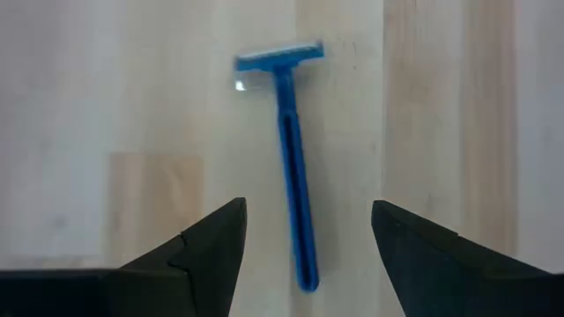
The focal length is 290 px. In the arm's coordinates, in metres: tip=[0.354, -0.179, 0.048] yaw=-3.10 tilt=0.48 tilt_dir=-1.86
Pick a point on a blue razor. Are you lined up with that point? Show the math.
Blue razor: pixel (291, 158)
Where the gripper would land: (295, 206)
Error right in the picture ≈ -0.003 m
Error up in the picture ≈ 0.023 m
Picture right, in the arm's axes = (cos(yaw), sin(yaw)) = (cos(-3.10), sin(-3.10)) = (-0.999, -0.042)
Picture up, in the arm's axes = (-sin(yaw), cos(yaw)) = (0.042, -0.999)
Move = error right × picture right + error up × picture up = -0.003 × (-0.999, -0.042) + 0.023 × (0.042, -0.999) = (0.004, -0.023) m
Target = tip + move = (0.354, -0.179) + (0.004, -0.023) = (0.358, -0.202) m
Distance to move = √(0.004² + (-0.023)²) = 0.023 m
Lined up (within 0.02 m)? 0.023 ≥ 0.02, so no
